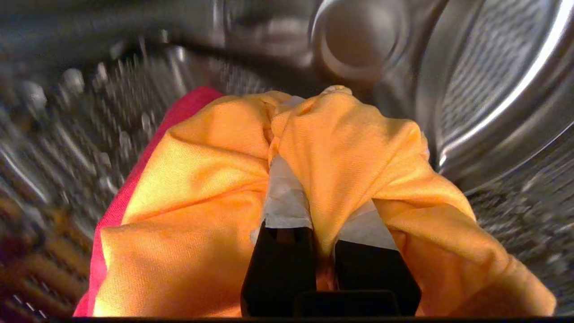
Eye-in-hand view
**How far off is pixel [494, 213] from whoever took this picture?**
34.4 cm, roughly.

